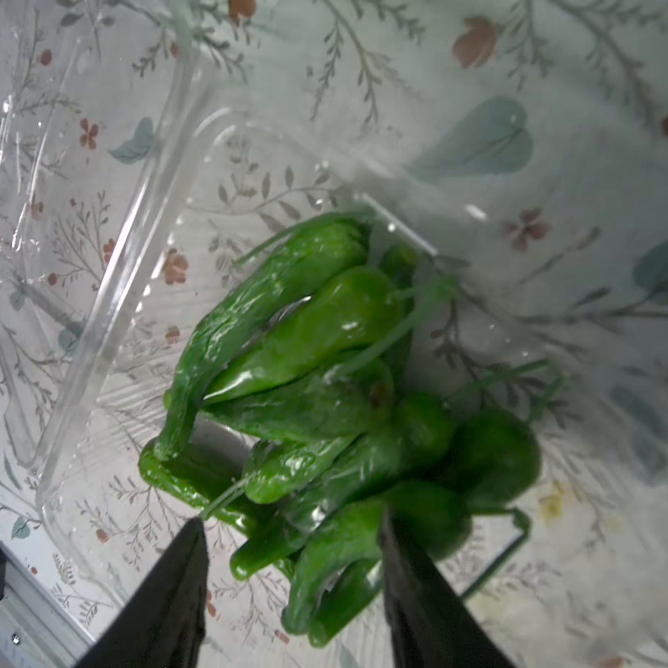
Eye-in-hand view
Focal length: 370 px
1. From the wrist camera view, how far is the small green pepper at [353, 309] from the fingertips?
58 millimeters
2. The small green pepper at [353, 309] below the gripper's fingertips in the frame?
no
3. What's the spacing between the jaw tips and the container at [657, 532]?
106 millimeters
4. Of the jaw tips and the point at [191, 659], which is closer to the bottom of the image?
the point at [191, 659]
